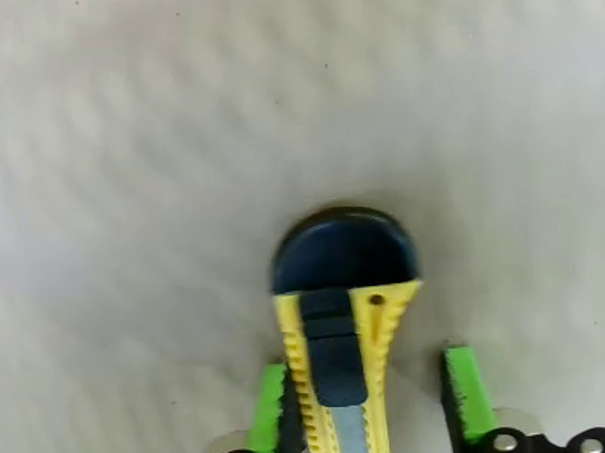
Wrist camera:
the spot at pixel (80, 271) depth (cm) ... 15.2
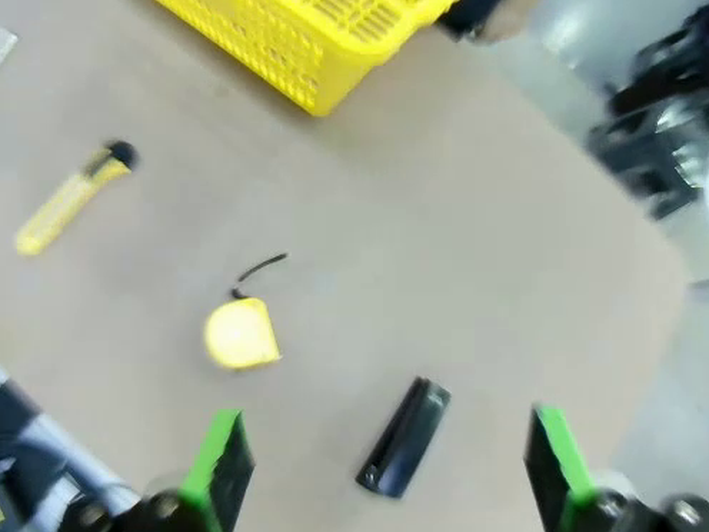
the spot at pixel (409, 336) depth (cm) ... 49.9
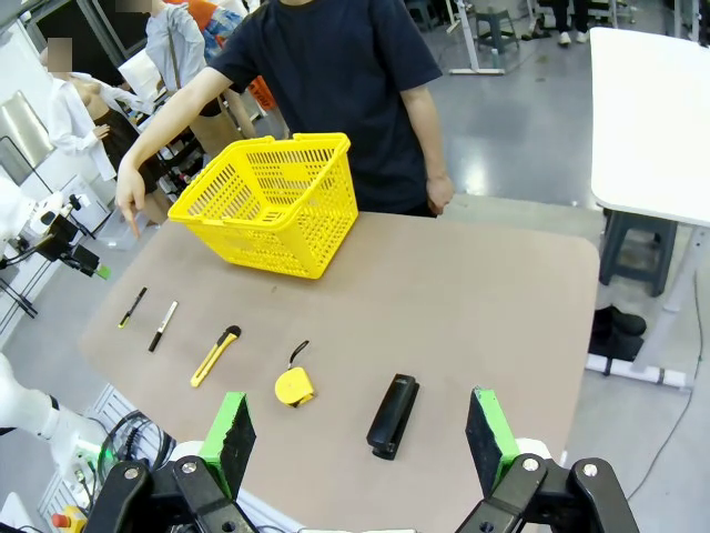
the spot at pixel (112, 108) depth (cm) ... 210.4
